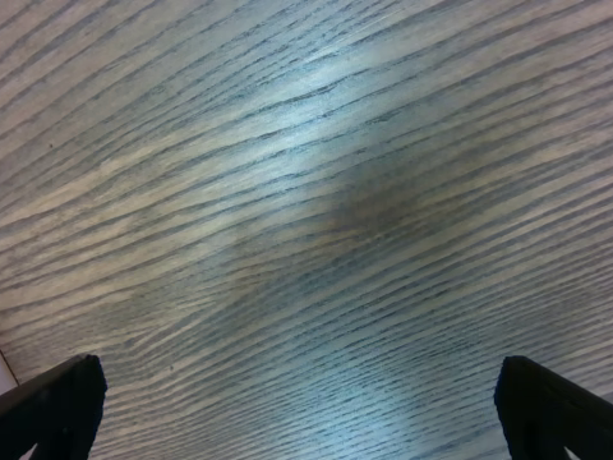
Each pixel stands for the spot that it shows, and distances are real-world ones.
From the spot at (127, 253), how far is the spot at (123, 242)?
0.5 cm
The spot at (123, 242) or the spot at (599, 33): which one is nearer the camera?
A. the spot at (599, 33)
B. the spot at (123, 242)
A
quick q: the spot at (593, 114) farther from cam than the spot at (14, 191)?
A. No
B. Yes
A
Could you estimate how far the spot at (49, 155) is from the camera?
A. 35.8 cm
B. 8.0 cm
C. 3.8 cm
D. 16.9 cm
D
